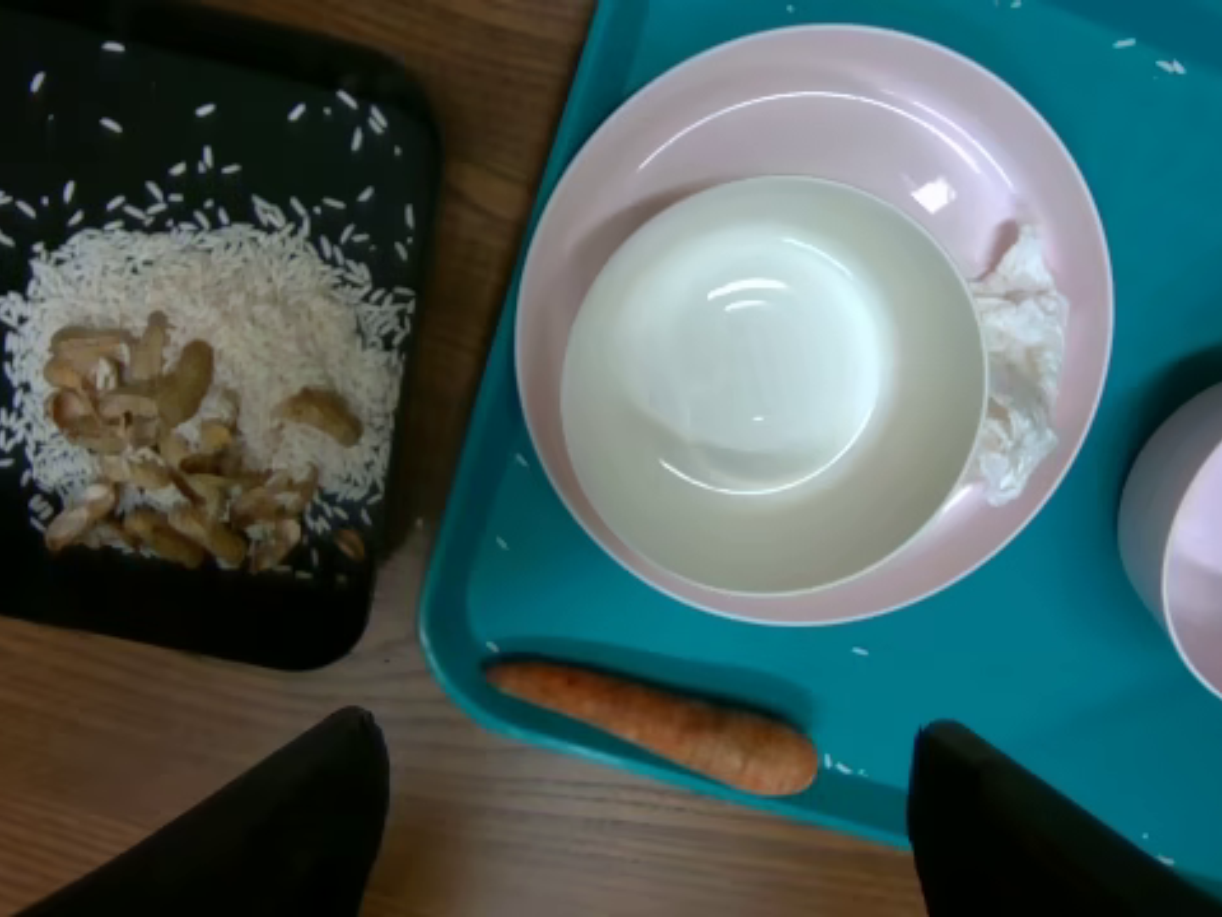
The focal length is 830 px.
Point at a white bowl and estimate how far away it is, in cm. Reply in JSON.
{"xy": [777, 365], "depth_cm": 27.4}
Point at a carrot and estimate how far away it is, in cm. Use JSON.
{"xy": [737, 747], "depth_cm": 29.2}
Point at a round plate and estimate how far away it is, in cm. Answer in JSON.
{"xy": [856, 105], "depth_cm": 25.0}
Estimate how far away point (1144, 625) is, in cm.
30.9
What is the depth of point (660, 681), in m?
0.310
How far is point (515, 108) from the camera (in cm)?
25.7
